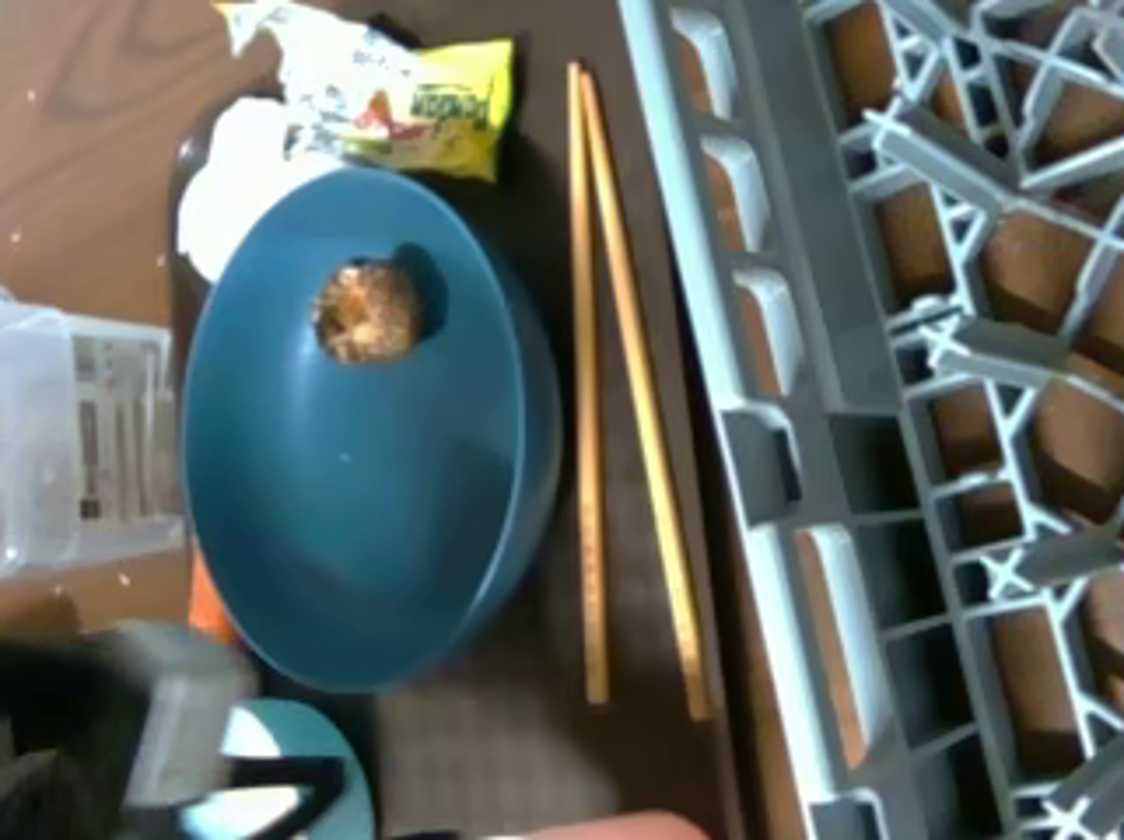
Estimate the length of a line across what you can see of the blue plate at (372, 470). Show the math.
Real size: about 19.8 cm
Opposite edges: (371, 173), (371, 687)
Size in the image = 687 - 173 = 514 px
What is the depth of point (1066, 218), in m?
0.308
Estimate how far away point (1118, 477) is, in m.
0.314
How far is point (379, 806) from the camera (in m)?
0.485
